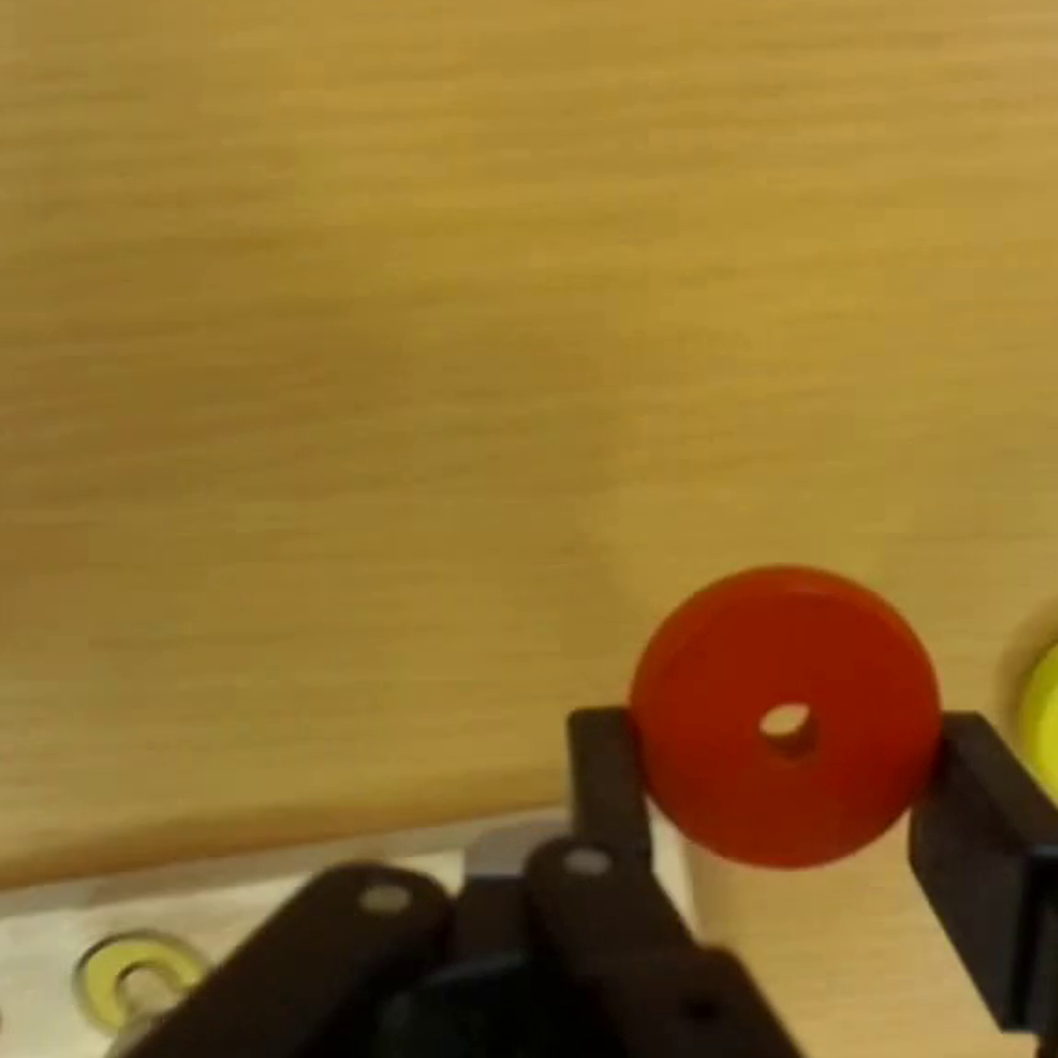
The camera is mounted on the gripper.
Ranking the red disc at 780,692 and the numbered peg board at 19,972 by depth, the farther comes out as the numbered peg board.
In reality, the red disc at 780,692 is 34 mm wide.
